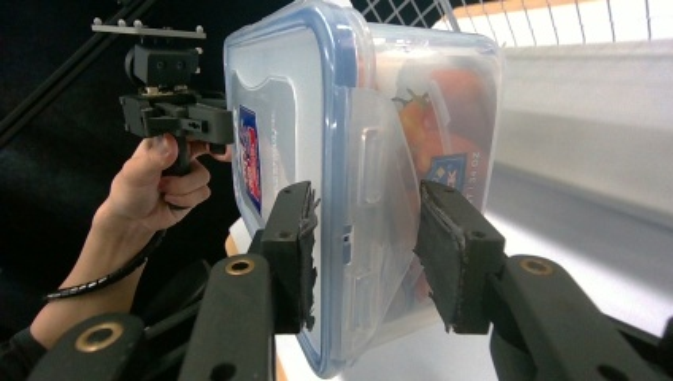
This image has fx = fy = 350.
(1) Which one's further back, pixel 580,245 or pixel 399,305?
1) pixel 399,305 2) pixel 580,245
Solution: 2
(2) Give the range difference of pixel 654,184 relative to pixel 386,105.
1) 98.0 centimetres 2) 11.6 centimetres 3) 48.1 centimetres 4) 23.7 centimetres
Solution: 2
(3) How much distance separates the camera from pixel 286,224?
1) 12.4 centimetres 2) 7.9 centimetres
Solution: 2
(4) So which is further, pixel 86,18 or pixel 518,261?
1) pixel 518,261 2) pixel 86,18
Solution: 2
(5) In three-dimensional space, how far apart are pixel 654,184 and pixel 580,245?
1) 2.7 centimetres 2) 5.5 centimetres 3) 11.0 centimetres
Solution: 2
